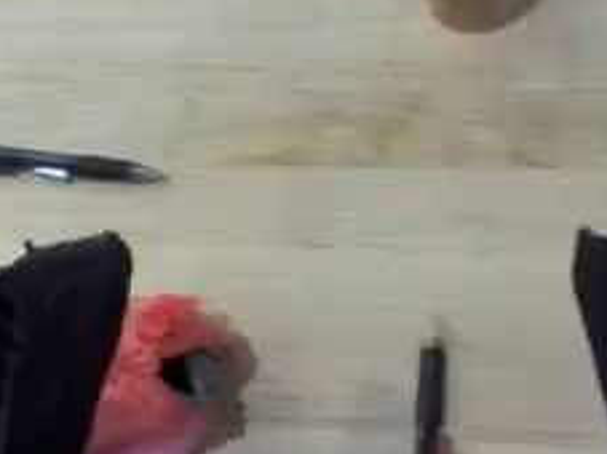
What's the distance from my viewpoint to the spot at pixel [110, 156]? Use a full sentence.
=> The picture puts the spot at pixel [110, 156] at a depth of 55.0 centimetres.
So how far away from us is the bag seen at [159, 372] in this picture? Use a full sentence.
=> Along the camera's viewing axis, the bag seen at [159, 372] is 41.8 centimetres out.
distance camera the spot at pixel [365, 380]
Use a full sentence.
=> The distance from the camera to the spot at pixel [365, 380] comes out to 46.4 centimetres.
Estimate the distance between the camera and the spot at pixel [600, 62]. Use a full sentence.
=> The distance from the camera to the spot at pixel [600, 62] comes out to 50.2 centimetres.
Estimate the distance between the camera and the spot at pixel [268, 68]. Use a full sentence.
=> The distance from the camera to the spot at pixel [268, 68] comes out to 54.9 centimetres.
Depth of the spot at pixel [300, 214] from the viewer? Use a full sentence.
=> Looking through the camera, the spot at pixel [300, 214] is about 50.7 centimetres away.
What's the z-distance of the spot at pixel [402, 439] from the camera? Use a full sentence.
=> The spot at pixel [402, 439] lies at roughly 45.0 centimetres from the camera.
